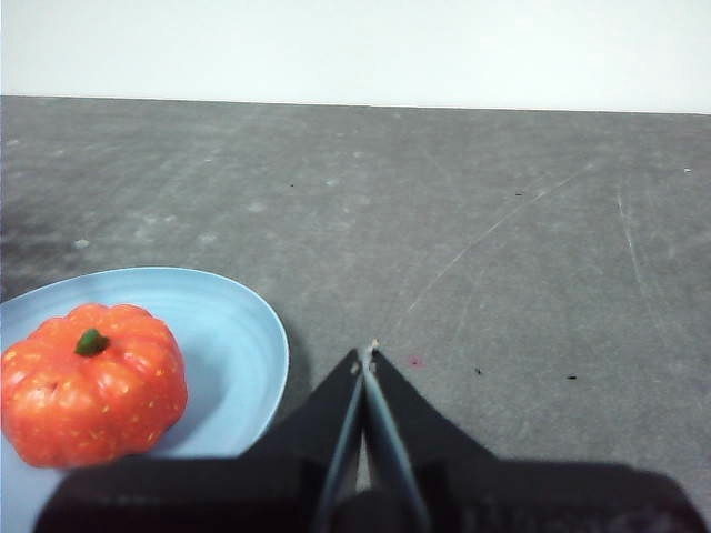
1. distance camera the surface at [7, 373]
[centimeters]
approximately 21.7 cm
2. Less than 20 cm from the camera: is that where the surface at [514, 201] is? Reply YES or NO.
NO
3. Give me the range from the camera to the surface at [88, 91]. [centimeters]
approximately 77.5 cm
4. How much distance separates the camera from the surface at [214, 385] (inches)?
approximately 11.1 in
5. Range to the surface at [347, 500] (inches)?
approximately 3.1 in
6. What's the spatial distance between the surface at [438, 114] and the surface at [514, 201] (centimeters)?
approximately 27.3 cm
